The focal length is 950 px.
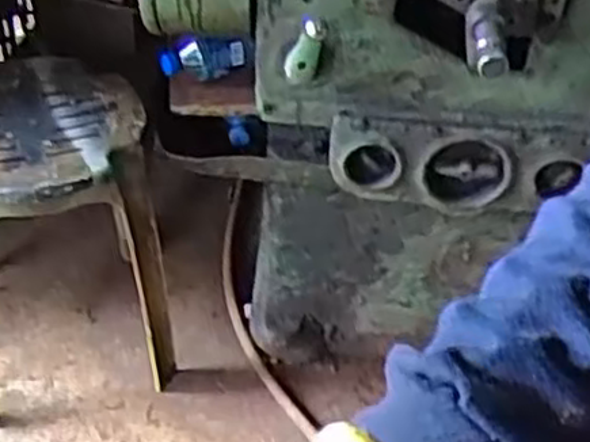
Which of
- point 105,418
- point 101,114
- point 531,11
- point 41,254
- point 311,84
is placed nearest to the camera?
point 531,11

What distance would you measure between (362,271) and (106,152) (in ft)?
1.523

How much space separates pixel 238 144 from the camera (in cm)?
135.6

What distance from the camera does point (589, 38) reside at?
43.19 inches

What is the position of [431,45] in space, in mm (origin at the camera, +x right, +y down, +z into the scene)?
(163, -210, 1144)

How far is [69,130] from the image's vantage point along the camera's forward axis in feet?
4.203

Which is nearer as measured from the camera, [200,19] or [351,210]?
[200,19]

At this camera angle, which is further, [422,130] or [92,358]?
[92,358]

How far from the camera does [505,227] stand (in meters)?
1.409

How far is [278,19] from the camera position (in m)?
1.119

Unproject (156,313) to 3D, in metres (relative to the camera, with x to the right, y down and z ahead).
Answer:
(-0.215, 0.144, 1.470)

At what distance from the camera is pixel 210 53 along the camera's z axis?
1317mm

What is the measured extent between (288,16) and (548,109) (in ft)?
1.089

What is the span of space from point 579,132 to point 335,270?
1.554 ft

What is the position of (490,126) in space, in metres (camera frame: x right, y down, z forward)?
(0.239, -0.115, 1.178)

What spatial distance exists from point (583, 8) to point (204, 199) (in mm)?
675

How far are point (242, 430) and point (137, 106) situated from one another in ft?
1.673

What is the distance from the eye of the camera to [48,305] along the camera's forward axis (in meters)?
1.595

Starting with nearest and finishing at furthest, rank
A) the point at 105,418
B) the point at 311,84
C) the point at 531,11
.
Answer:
the point at 531,11 → the point at 311,84 → the point at 105,418

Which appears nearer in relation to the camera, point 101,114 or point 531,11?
point 531,11

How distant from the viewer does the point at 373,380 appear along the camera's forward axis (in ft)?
4.985

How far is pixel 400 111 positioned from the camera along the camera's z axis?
3.908ft

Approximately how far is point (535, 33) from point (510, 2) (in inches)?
3.00
